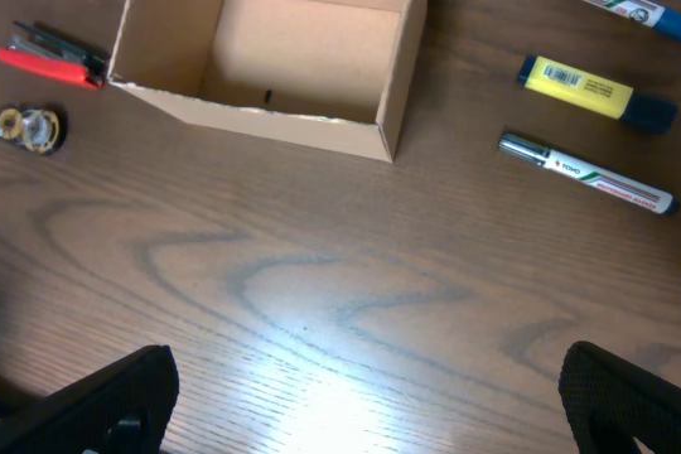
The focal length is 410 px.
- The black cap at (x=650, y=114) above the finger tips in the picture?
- Yes
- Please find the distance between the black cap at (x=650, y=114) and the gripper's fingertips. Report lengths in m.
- Approximately 0.319m
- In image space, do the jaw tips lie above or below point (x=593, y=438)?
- Above
